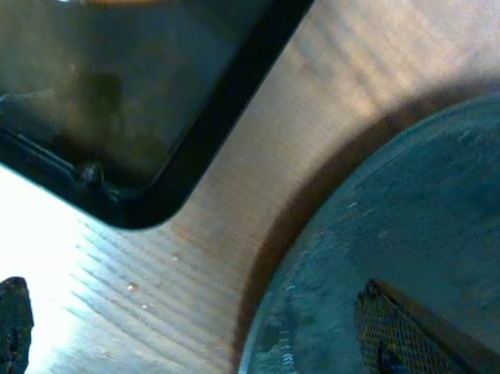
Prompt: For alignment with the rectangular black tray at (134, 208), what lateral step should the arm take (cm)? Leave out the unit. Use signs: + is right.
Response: -2.8

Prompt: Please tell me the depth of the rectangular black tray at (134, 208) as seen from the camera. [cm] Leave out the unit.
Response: 20.5

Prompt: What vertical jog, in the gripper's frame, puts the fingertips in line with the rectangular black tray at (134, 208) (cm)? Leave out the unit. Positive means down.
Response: 4.3

